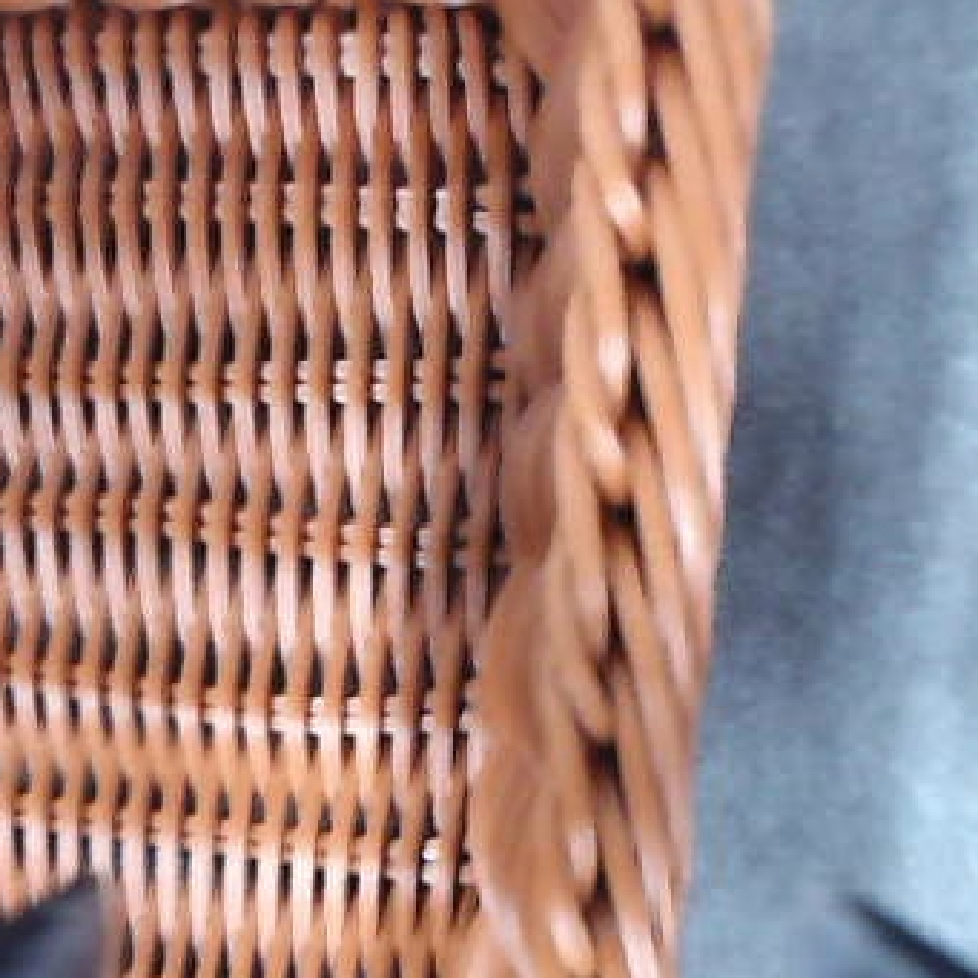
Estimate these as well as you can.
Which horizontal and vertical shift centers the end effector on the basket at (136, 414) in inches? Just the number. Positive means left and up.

+2.0, +1.5

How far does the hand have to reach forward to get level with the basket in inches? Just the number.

2.8

